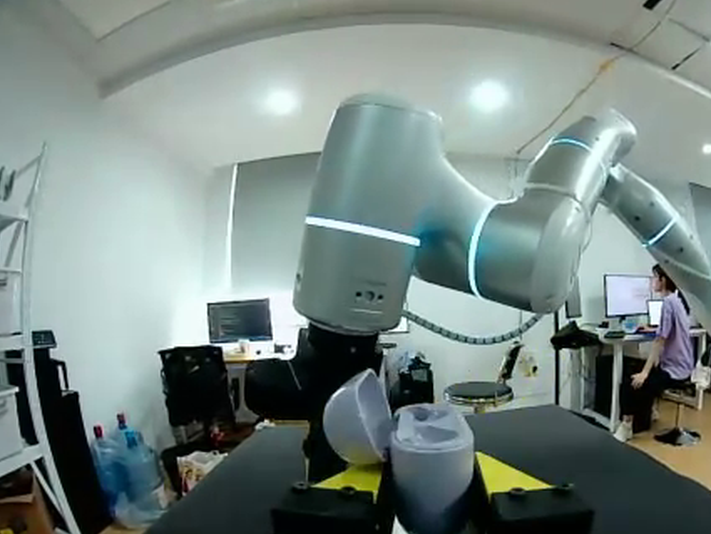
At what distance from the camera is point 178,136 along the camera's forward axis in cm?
254.9

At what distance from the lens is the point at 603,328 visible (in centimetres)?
220.6

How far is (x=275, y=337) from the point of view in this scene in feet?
9.86

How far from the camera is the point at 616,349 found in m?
1.91

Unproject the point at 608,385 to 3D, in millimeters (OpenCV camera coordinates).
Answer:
(1881, 856, 2040)

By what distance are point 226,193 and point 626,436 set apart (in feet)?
13.01

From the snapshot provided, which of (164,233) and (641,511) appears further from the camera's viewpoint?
(164,233)

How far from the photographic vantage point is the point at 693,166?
2.39 m

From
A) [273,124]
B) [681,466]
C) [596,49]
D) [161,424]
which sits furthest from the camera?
[273,124]

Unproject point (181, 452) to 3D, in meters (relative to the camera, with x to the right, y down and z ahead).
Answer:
(-1.094, 1.010, 1.696)

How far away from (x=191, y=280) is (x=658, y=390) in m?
3.78

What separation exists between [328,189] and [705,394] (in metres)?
3.87

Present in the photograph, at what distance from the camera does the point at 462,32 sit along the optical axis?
1.58 metres

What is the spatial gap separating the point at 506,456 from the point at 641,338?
7.148ft

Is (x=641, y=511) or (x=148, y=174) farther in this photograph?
(x=148, y=174)

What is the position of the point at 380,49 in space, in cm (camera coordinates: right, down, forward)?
(7.2, -128.9, 179.7)

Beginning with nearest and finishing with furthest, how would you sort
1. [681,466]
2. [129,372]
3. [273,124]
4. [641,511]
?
[641,511]
[681,466]
[129,372]
[273,124]

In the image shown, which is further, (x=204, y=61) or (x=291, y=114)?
(x=291, y=114)

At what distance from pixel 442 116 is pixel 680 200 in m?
2.99

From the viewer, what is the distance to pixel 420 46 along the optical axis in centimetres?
175.0

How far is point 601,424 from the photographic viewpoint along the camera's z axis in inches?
76.11

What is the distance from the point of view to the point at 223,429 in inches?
79.96

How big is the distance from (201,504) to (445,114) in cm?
279.7
